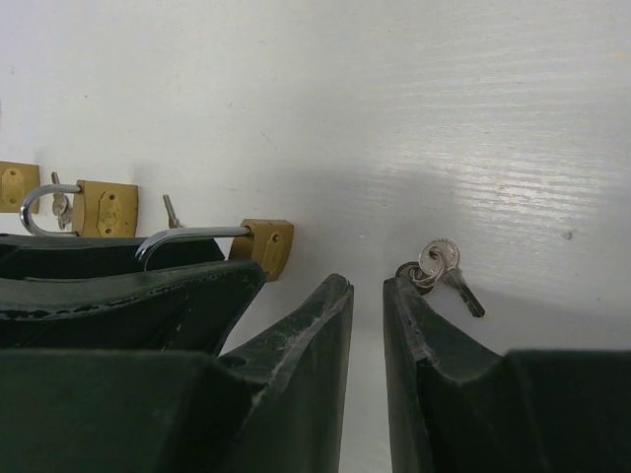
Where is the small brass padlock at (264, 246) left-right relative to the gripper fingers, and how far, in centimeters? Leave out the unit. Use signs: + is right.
-4.6
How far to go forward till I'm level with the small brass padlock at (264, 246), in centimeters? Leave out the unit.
3.5
